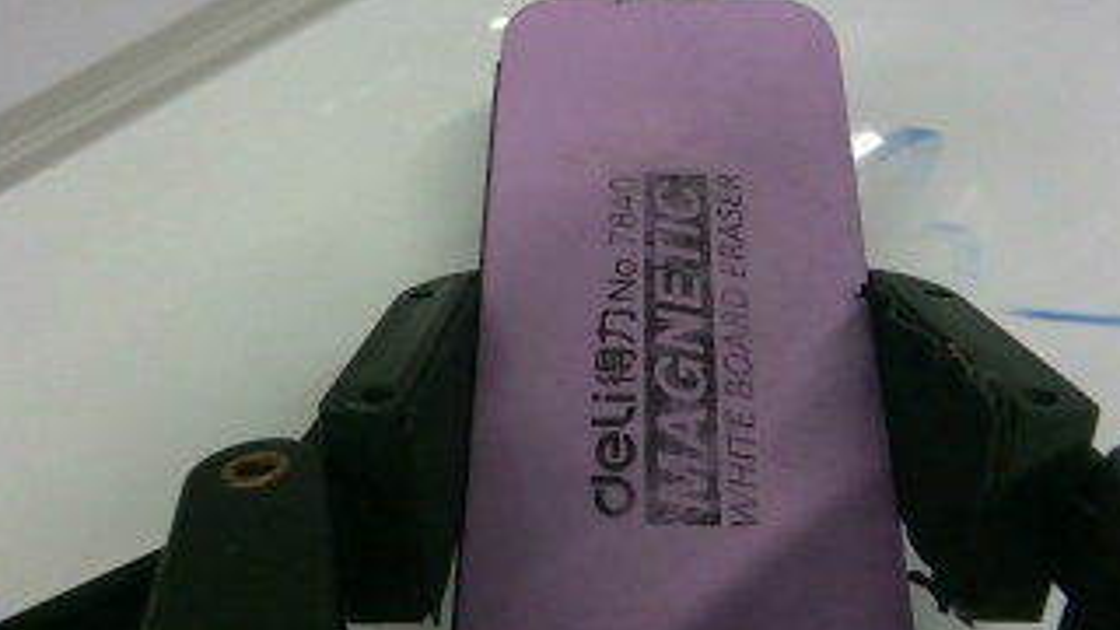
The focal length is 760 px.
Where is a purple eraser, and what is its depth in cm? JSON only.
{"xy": [684, 586], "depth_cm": 7.8}
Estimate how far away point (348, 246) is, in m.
0.139
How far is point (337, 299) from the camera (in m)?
0.135
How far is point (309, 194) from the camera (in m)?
0.144
